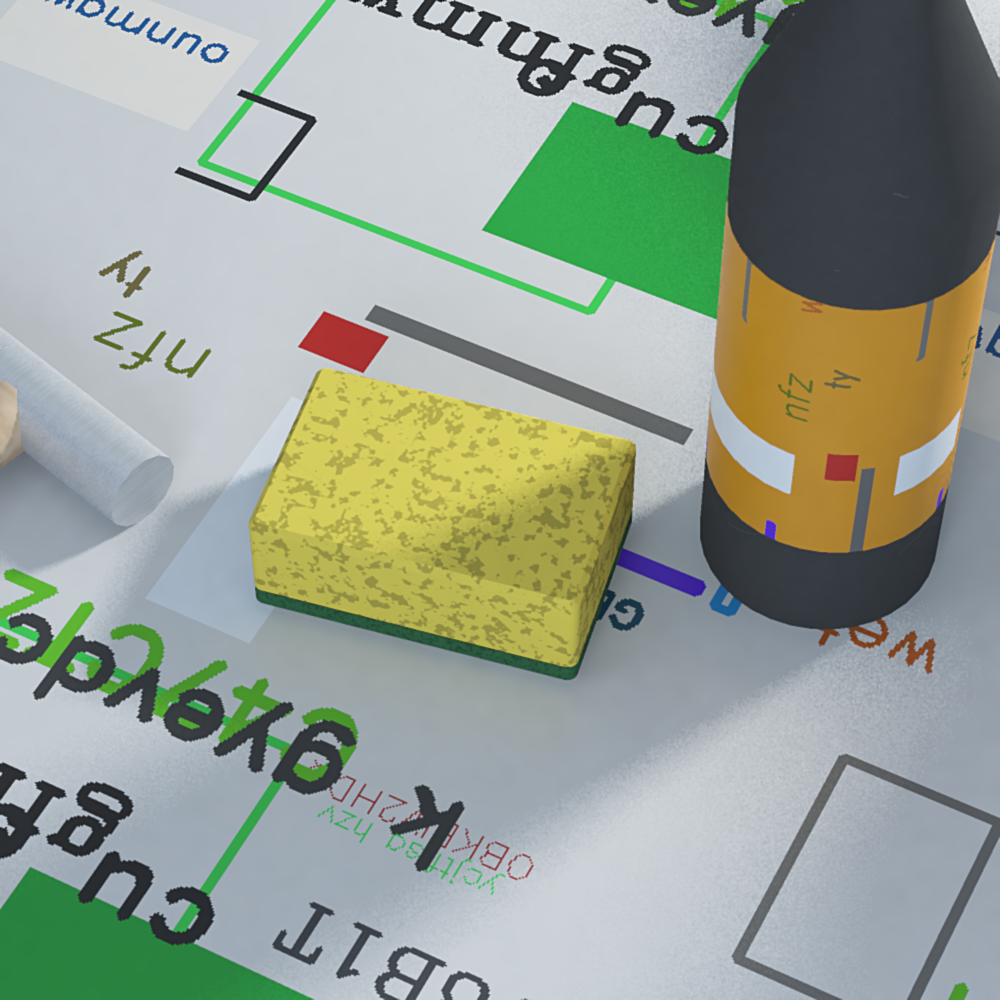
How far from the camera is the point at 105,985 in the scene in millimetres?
889

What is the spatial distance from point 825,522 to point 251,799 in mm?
191

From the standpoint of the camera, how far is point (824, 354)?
0.866m

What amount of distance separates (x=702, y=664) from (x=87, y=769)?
19.1 cm

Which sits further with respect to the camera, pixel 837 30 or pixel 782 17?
pixel 782 17

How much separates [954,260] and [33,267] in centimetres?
35.8

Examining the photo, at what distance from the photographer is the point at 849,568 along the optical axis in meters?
0.943

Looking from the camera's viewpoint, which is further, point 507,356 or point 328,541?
point 507,356

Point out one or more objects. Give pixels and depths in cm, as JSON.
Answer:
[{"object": "sponge", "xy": [444, 522], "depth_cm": 94.3}]

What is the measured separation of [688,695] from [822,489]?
8.3cm

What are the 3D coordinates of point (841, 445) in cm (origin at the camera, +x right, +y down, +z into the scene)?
(9.9, -1.6, 89.5)

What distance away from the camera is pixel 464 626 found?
0.948m

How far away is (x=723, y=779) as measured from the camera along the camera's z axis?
0.933m

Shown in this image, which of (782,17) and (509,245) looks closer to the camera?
(509,245)

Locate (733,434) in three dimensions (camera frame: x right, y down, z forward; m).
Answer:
(0.069, -0.019, 0.920)

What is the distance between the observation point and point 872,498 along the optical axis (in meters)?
0.916

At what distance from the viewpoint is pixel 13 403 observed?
0.992 m

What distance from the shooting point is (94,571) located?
981mm
